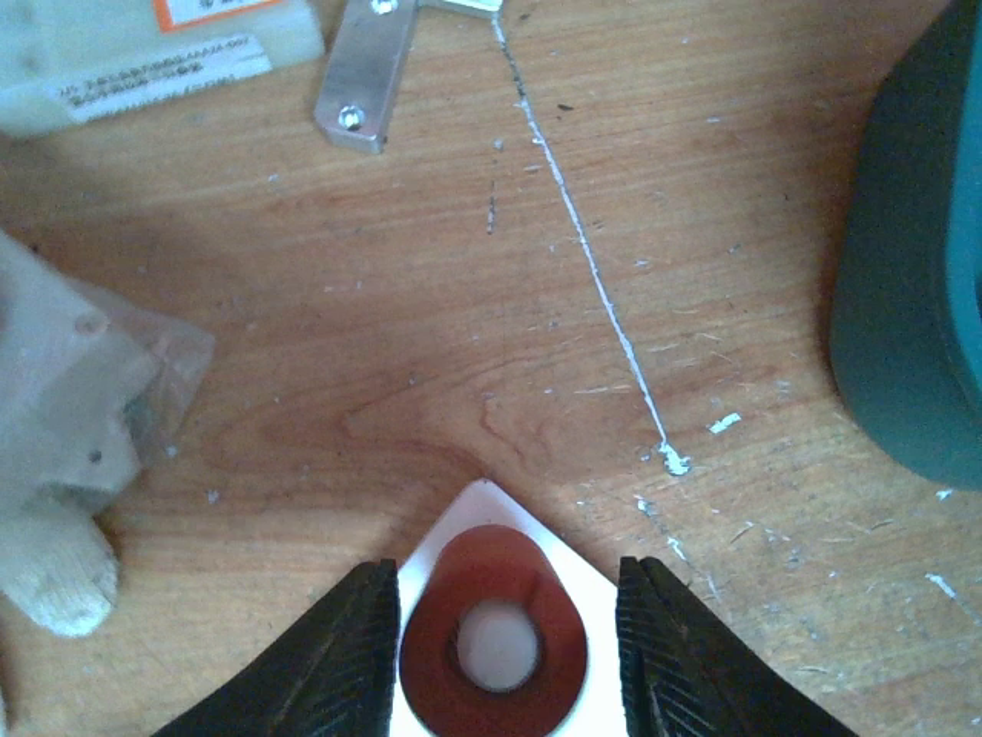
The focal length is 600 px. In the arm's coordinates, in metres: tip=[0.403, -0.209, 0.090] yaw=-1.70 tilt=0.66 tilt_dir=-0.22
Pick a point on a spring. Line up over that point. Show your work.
Spring: pixel (430, 630)
Going straight down, the gripper lands at: (505, 586)
Error right in the image ~ -0.012 m
Error up in the image ~ -0.007 m
Image right, in the arm's axes = (cos(yaw), sin(yaw)) = (cos(-1.70), sin(-1.70)) = (-0.129, -0.992)
Image up, in the arm's axes = (-sin(yaw), cos(yaw)) = (0.992, -0.129)
Move = error right * image right + error up * image up = -0.012 * (-0.129, -0.992) + (-0.007) * (0.992, -0.129) = (-0.005, 0.013) m
Target = tip + move = (0.403, -0.209) + (-0.005, 0.013) = (0.398, -0.196) m
Distance to move = sqrt((-0.005)**2 + 0.013**2) = 0.014 m
Already lined up (within 0.02 m)? 0.014 < 0.02, so yes
